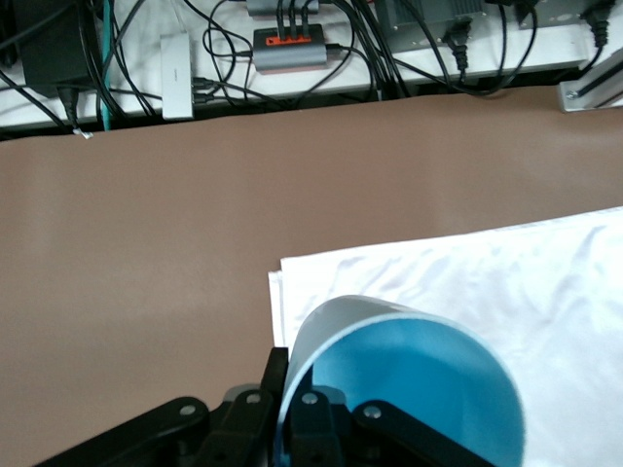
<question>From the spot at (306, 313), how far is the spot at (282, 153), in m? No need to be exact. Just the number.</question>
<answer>0.21</answer>
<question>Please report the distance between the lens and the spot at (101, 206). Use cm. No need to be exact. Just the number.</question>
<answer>48</answer>
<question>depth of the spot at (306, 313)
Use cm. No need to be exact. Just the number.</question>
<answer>46</answer>
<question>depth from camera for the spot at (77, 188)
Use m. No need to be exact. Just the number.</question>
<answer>0.48</answer>
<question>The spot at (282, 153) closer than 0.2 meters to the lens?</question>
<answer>No.</answer>
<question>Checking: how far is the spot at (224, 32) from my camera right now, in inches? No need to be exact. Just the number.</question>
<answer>20</answer>
